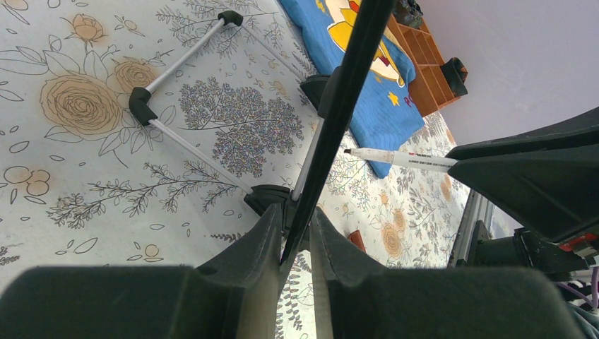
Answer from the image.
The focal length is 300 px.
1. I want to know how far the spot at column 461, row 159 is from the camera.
around 20.4cm
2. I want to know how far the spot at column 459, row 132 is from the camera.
around 79.4cm
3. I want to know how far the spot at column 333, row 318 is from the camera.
around 5.4cm
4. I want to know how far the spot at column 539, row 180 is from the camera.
around 18.4cm
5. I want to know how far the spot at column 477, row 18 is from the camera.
around 69.4cm
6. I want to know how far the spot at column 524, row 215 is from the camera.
around 19.8cm
